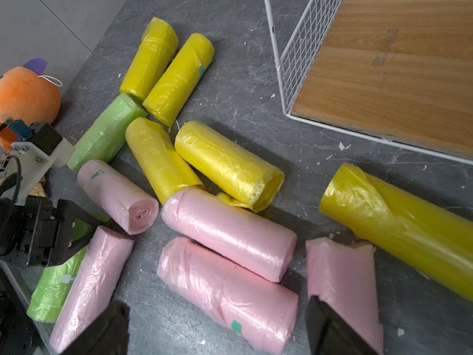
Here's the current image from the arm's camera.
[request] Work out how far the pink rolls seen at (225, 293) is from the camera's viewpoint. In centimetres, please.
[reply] Around 21.0cm.
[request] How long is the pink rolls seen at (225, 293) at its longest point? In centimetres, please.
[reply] Best guess, 13.7cm.
